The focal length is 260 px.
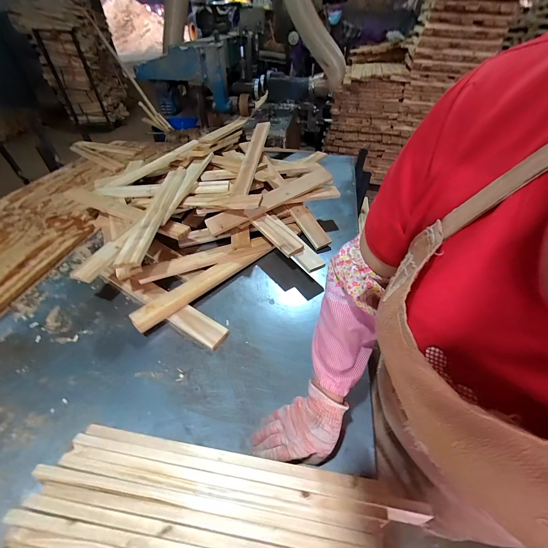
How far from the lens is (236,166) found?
0.985m

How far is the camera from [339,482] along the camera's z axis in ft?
1.287

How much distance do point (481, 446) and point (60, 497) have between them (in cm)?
53.0

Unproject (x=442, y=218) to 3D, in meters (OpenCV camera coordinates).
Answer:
(0.139, -0.046, 0.214)

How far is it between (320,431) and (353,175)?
1.044m

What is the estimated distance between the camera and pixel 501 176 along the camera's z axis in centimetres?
17.6

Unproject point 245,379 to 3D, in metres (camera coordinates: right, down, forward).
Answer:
(-0.061, 0.229, 0.559)

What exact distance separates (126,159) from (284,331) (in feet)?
4.245

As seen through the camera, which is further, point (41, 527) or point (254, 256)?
point (254, 256)

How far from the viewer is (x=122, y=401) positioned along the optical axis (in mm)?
525

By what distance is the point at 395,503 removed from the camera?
37.4cm

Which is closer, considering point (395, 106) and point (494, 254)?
point (494, 254)

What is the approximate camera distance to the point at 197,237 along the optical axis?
86.1 centimetres

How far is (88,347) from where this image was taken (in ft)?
1.971

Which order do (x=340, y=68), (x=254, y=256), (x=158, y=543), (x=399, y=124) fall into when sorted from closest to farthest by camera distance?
(x=158, y=543) < (x=254, y=256) < (x=340, y=68) < (x=399, y=124)

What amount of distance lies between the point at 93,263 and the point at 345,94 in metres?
1.698

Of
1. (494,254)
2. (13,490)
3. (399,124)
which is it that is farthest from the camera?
(399,124)

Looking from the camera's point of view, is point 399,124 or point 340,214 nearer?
point 340,214

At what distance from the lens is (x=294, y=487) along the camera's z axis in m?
0.387

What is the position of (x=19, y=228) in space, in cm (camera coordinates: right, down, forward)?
(-88.2, -15.8, 89.3)

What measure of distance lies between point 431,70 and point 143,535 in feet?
6.859

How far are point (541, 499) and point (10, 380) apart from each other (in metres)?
0.810

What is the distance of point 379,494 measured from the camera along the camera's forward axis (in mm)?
381
